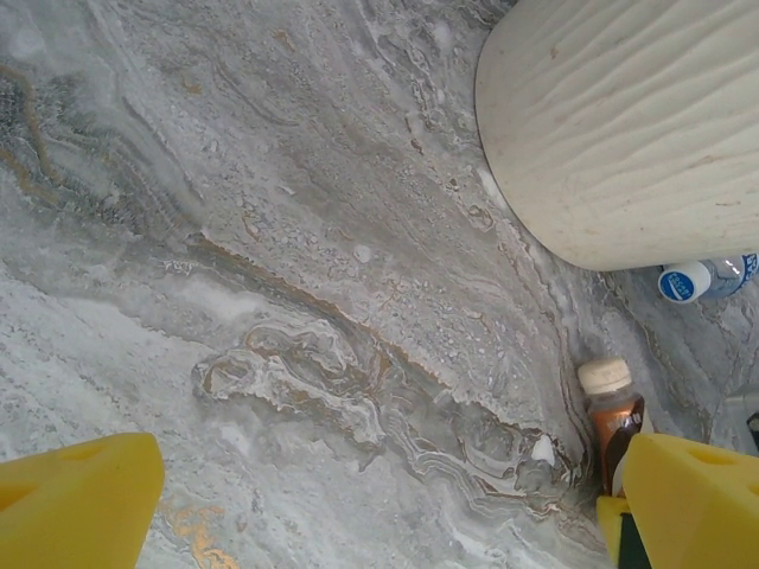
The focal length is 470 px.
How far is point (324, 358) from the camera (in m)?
0.242
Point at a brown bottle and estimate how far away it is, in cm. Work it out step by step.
Position in the image: (618, 408)
Endpoints: (596, 431), (649, 419)
Span in the image = √((649 - 596)² + (431 - 419)²) = 54 px
Physical span ≈ 3.5 cm
Depth = focal length × physical span / span in the image = 470 × 3.5 / 54 = 30.5 cm
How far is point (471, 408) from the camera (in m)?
0.284
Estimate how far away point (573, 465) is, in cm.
31.8
